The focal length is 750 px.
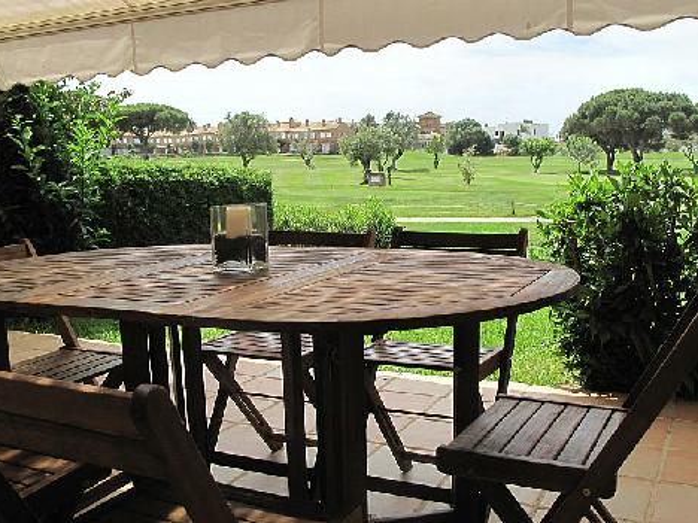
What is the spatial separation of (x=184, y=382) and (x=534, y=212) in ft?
7.61

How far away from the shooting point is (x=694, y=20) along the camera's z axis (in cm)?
296

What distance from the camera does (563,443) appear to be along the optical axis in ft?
6.47

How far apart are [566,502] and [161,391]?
3.65ft

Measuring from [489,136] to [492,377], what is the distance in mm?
7828

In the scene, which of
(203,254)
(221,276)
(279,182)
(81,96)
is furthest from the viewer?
(279,182)

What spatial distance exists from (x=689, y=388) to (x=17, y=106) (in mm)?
5672

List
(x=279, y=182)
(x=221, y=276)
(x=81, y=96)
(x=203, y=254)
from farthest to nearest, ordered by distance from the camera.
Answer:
(x=279, y=182) → (x=81, y=96) → (x=203, y=254) → (x=221, y=276)

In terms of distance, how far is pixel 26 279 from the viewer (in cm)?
251

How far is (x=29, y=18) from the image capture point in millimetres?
4588

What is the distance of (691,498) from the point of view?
2.72 meters

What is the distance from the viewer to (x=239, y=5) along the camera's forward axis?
3.88 m

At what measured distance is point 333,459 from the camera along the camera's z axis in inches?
80.4

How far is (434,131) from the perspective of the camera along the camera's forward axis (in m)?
11.5

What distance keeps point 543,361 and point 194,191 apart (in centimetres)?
416

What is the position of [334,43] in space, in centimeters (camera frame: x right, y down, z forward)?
(-7, -106, 368)

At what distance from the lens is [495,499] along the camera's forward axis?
1964 millimetres

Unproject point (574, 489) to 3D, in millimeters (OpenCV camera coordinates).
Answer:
(516, 521, 1727)

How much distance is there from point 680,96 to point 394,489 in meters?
12.4

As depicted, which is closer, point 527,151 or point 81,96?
point 81,96

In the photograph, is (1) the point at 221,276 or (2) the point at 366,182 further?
(2) the point at 366,182

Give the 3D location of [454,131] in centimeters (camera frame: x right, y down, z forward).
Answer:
(166, -206, 1194)

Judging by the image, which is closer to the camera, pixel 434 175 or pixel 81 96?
pixel 81 96
